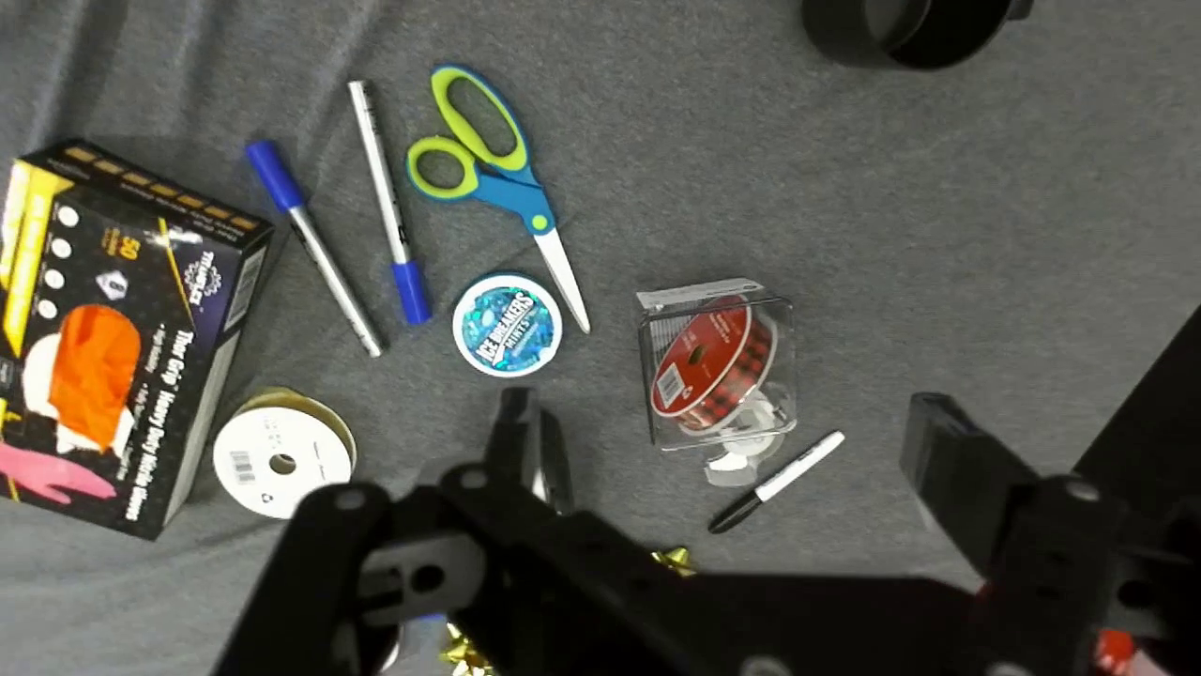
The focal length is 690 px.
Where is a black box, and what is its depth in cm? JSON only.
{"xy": [159, 262], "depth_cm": 42.3}
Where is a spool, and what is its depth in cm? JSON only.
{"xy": [706, 362], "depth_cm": 45.1}
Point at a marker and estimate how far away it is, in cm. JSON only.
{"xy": [797, 468], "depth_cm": 57.6}
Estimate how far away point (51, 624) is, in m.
0.588
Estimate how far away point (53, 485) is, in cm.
47.8
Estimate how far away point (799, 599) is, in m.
0.092
